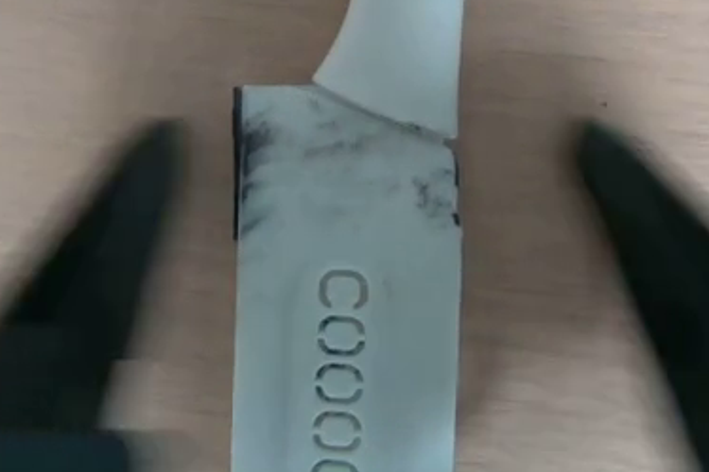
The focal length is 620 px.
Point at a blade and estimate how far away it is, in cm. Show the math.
Position in the image: (345, 253)
Edges: (237, 285), (460, 287)
Size in pixels = √((460 − 237)² + (287 − 285)²) = 223 px
Real size ≈ 4.4 cm
Depth = focal length × real size ÷ size in pixels = 620 × 4.4 ÷ 223 = 12.2 cm
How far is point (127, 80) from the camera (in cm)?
13.7
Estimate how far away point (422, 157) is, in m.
0.121
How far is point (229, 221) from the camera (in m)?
0.133
